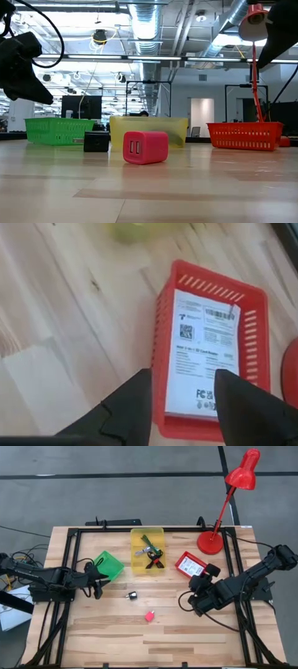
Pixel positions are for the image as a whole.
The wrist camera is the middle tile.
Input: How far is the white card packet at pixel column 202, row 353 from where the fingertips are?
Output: 16.3 centimetres
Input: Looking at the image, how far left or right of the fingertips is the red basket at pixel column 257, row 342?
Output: 9.1 centimetres to the right
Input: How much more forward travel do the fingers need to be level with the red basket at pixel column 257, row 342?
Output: 17.3 centimetres
